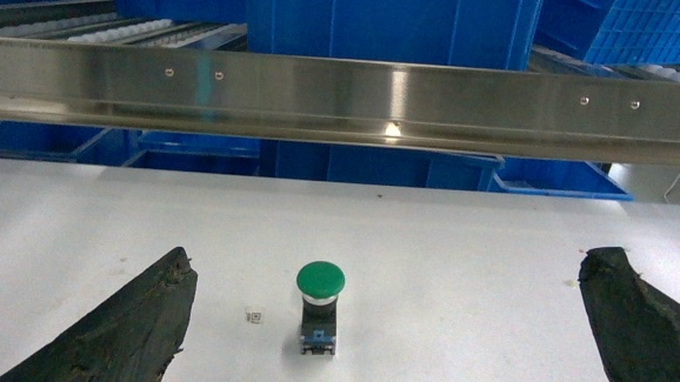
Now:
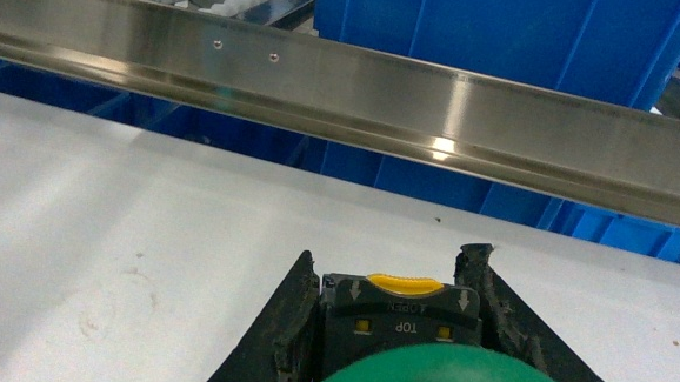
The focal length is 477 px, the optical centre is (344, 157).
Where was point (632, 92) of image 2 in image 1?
[504, 60]
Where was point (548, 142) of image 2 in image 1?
[450, 109]
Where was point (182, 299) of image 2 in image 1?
hidden
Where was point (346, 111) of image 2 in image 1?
[285, 111]
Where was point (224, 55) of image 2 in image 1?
[173, 81]
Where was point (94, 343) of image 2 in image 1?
hidden
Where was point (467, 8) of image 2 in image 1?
[367, 14]
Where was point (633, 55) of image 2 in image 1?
[497, 32]
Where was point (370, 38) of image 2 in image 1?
[295, 49]
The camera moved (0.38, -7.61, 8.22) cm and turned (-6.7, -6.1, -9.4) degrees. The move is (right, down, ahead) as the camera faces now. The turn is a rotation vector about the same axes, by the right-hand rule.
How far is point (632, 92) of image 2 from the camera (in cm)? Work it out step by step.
Same point in image 1: (504, 60)
Lens distortion: small
Without the rotation = (504, 60) rotated by (6.7, 6.1, 9.4) degrees = (588, 29)
Disparity in y = 29 - 92 = -63 px
Pixels from centre = 29 - 157 = -128 px
Depth = (focal length × move down - pixels from centre × move ahead) / disparity = (477 × (-7.61) - (-128) × 8.22) / (-63) = (-3629.97 - (-1052.16)) / (-63) = -2577.81 / (-63) = 40.9 cm
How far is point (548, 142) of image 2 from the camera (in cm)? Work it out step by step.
Same point in image 1: (450, 109)
Lens distortion: small
Without the rotation = (450, 109) rotated by (6.7, 6.1, 9.4) degrees = (518, 73)
Disparity in y = 73 - 142 = -69 px
Pixels from centre = 73 - 157 = -84 px
Depth = (focal length × move down - pixels from centre × move ahead) / disparity = (477 × (-7.61) - (-84) × 8.22) / (-69) = (-3629.97 - (-690.48)) / (-69) = -2939.49 / (-69) = 42.6 cm
